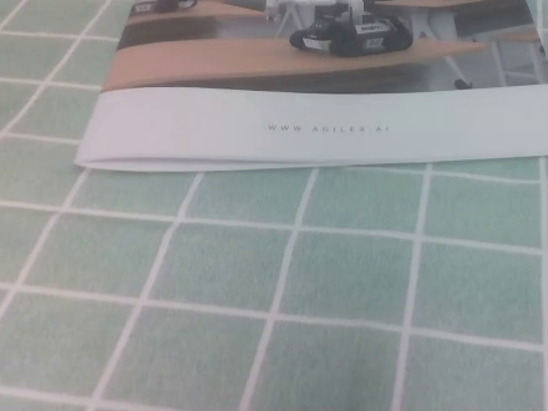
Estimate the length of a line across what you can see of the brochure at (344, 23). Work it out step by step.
Physical span ≈ 21.1 cm
Opposite edges: (127, 23), (533, 23)
Apparent span = 533 - 127 = 406 px
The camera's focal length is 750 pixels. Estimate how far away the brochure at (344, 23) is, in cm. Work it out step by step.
Distance = focal length * physical span / apparent span = 750 * 21.1 / 406 = 39.0 cm
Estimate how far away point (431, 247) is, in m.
0.286
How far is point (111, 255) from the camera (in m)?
0.288
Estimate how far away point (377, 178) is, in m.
0.315
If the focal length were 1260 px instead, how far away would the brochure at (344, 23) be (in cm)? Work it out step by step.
Distance = focal length * physical span / apparent span = 1260 * 21.1 / 406 = 65.5 cm
